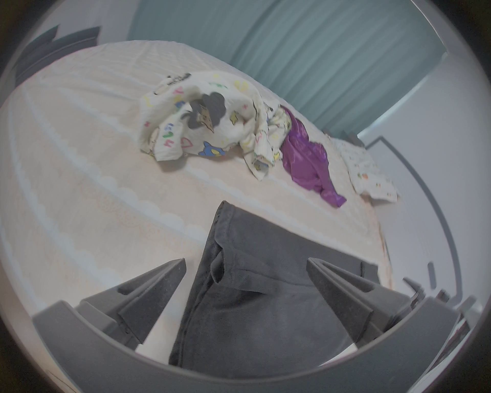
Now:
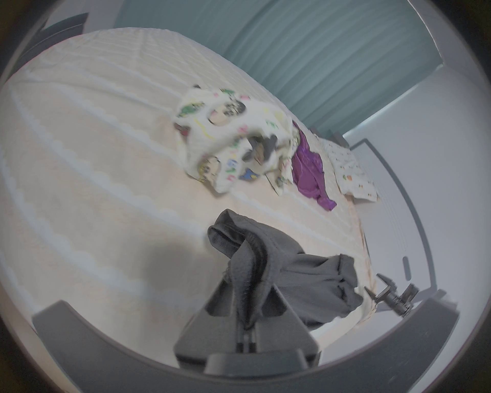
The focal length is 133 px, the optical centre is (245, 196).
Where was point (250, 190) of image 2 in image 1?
[215, 169]
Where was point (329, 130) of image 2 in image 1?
[342, 131]
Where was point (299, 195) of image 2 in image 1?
[292, 185]
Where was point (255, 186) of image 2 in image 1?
[224, 166]
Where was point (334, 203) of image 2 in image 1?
[343, 199]
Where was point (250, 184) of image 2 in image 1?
[217, 163]
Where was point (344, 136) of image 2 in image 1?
[359, 136]
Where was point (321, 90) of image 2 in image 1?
[329, 89]
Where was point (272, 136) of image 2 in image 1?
[214, 93]
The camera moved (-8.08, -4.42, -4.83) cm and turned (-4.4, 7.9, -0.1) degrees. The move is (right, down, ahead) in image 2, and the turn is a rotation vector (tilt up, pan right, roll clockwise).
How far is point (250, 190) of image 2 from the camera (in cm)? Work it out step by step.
Same point in image 1: (215, 169)
Lens distortion: small
With the camera's turn undone = (215, 169) rotated by (4.4, -7.9, 0.1) degrees = (194, 157)
Disparity in x = 194 - 250 = -56 px
Pixels from centre = 194 - 245 = -51 px
Depth = (focal length · move right - pixels from centre · move ahead) / disparity = (133 · (-8.08) - (-51) · (-4.83)) / (-56) = (-1074.64 - 246.33) / (-56) = -1320.97 / (-56) = 23.6 cm
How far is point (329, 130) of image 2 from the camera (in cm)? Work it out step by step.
Same point in image 1: (342, 131)
Lens distortion: too large to triangulate
Estimated depth ≈ 141.8 cm
